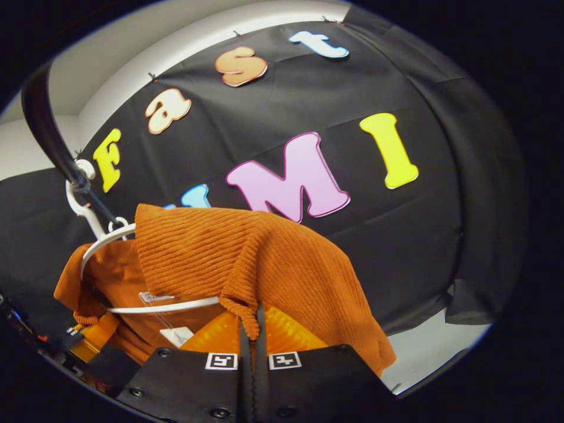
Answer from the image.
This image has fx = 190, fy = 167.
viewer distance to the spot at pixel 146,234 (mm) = 104
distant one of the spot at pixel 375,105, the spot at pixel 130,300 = spot at pixel 375,105
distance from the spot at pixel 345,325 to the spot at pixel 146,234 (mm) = 169
